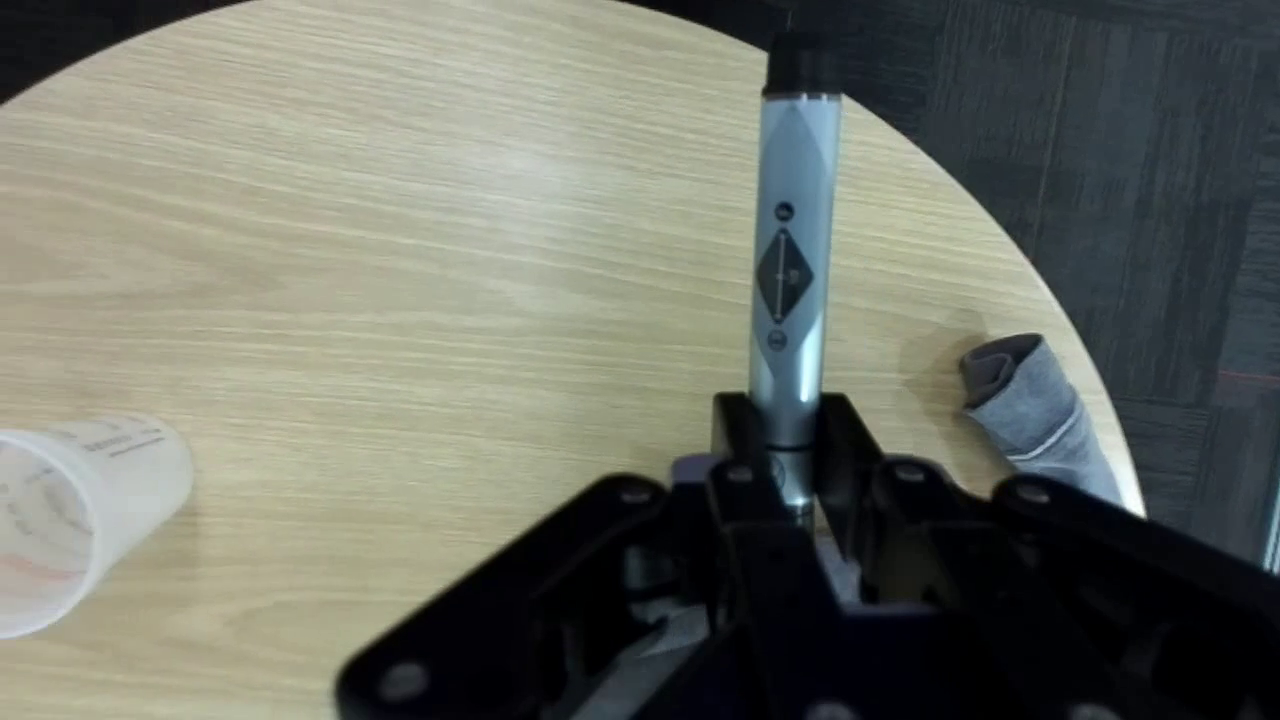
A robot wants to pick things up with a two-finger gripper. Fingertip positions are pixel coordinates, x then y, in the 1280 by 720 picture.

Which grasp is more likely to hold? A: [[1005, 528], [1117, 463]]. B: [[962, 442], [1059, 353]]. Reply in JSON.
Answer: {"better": "B", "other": "off_balance"}

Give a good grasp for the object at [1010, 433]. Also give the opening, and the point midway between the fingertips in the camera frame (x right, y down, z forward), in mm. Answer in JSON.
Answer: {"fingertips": [[1018, 474], [1057, 345]], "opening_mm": 87, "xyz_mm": [254, 31, 476]}

